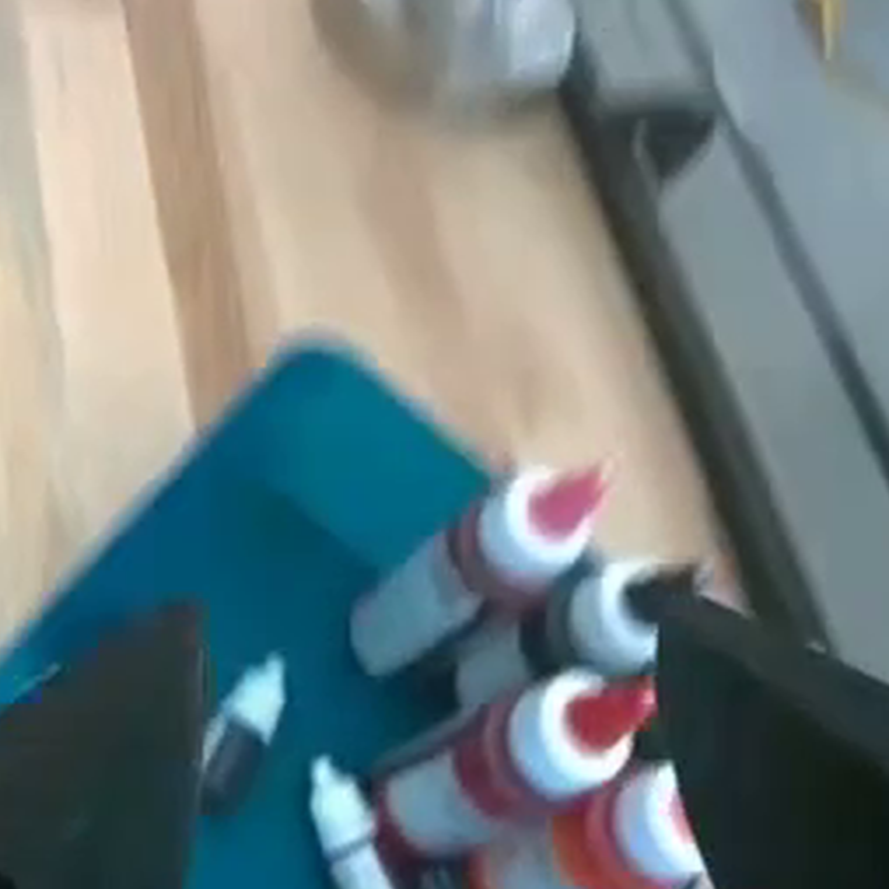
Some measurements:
breadth of the bottle at pixel (498,558):
3.1 centimeters
